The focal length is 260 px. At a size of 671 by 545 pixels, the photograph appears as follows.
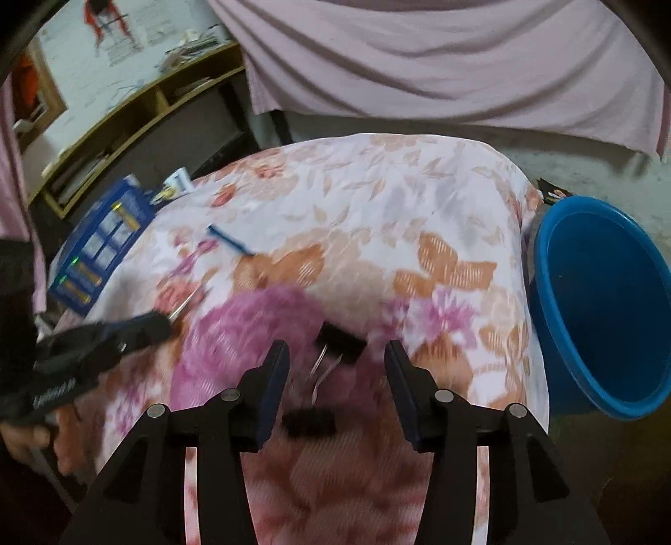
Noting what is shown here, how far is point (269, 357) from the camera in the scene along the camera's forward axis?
0.099m

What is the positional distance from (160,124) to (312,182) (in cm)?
84.3

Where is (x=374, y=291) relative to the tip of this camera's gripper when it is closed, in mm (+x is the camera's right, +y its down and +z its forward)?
(24, -30, 24)

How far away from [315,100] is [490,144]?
743 millimetres

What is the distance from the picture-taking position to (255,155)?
12.21 inches

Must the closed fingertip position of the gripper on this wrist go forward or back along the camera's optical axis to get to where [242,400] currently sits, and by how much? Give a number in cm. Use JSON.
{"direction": "back", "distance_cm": 5.8}

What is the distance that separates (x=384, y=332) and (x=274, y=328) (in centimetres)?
6.4

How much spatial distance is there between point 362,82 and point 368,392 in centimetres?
101.0

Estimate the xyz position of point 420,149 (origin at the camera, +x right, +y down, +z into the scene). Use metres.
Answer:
(0.091, -0.133, 0.230)

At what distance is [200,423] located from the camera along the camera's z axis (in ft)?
0.197

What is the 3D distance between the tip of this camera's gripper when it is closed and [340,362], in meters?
0.007

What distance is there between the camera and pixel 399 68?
65.0 cm

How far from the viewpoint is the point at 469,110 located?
656 mm

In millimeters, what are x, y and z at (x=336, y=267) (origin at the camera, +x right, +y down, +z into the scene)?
(3, -8, 173)

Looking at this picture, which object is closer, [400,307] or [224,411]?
[224,411]

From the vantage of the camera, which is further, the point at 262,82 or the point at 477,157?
the point at 262,82

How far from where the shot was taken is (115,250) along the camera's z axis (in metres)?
0.248

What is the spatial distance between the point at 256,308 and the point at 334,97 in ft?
3.288

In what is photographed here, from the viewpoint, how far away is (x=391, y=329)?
0.135 m

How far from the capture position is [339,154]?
26.3 cm

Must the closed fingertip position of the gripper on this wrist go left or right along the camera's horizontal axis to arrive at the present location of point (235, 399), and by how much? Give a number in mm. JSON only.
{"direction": "left", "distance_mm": 32}

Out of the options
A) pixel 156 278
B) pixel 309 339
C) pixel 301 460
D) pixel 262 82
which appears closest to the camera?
pixel 301 460

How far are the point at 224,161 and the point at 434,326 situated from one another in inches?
57.57

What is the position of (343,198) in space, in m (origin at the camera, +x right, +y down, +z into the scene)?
(0.010, -0.076, 0.231)

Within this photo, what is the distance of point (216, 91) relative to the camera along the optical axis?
103.5cm

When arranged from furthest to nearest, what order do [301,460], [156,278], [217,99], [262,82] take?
[217,99]
[262,82]
[156,278]
[301,460]

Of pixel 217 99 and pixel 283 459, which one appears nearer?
pixel 283 459
